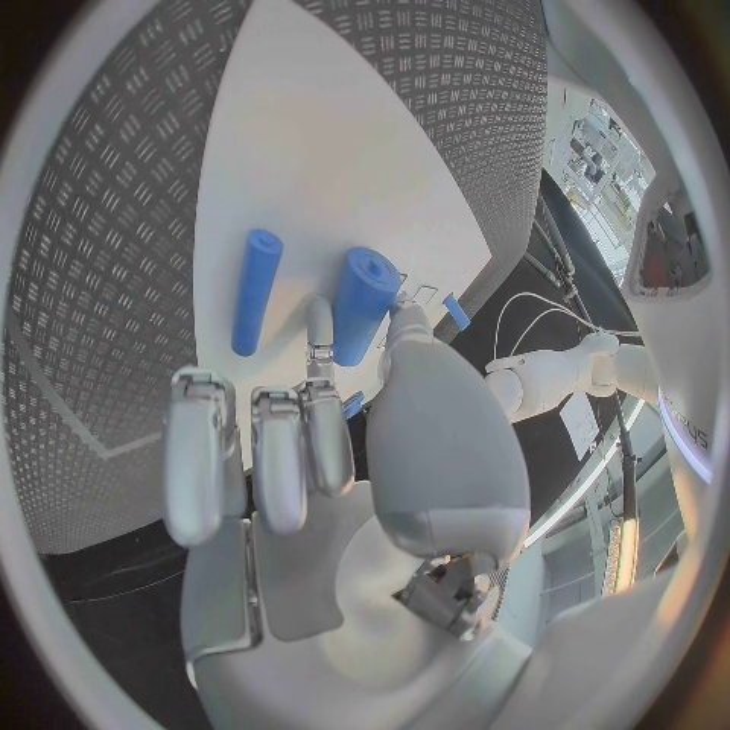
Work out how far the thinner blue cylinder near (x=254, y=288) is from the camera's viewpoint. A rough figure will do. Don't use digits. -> Seventy-two millimetres
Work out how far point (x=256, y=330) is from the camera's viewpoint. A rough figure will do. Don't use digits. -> Eighty-seven millimetres
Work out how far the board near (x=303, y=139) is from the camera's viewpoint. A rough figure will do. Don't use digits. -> Fifty-four millimetres
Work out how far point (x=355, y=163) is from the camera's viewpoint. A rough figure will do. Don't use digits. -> Seventy-two millimetres
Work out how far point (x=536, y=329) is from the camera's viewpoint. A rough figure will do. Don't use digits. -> Five hundred ninety-five millimetres
